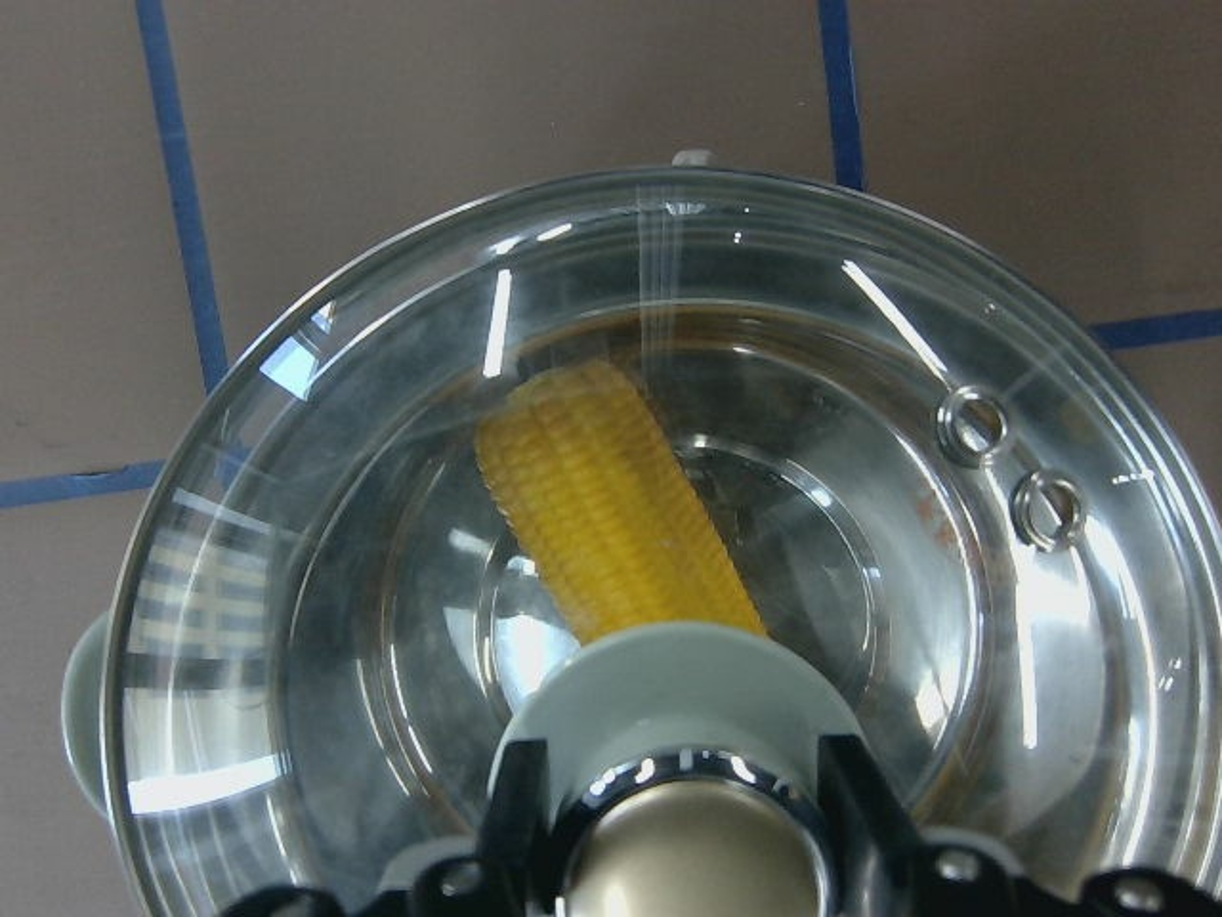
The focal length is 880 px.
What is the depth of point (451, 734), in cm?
28.2
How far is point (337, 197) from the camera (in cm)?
32.2
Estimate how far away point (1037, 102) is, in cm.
30.9
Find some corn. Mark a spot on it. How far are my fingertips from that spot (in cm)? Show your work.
Where the fingertips would meet: pixel (682, 784), depth ≈ 16.0 cm
Corn: pixel (583, 476), depth ≈ 23.6 cm
Ahead = object depth − fingertip depth = 23.6 − 16.0 = 7.6 cm
Right of the fingertips ≈ -2.1 cm
Down from the fingertips ≈ -5.4 cm
Straight-line distance = √(ahead² + right² + down²) = √(7.6² + (-2.1)² + (-5.4)²) = 9.6 cm
